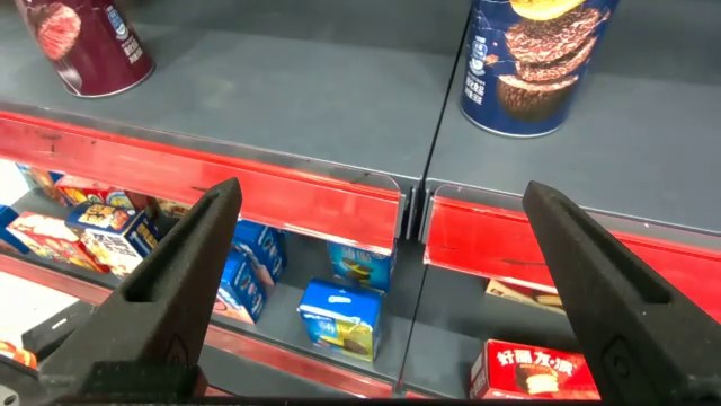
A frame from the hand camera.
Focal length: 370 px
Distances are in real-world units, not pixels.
Compute the norm of the vector from point <277, 102> to point <255, 358>. Answer: 45.9 cm
Point <113, 117>: less than 20 cm from camera? (Y/N) Answer: N
What's the depth to point <147, 116>? Answer: 26.6 cm
Is point <254, 370> out past 40 cm from the camera? (Y/N) Answer: Y
Work out how far point <272, 247> is from point <588, 314>. Answer: 53.5 cm
Let me know the depth of point <588, 314>. Answer: 8.9 cm
From the camera's point of view, is point <255, 358> more than 100 cm away? (Y/N) Answer: N
How much distance separates the camera from point <272, 247>? Answer: 58.7 cm
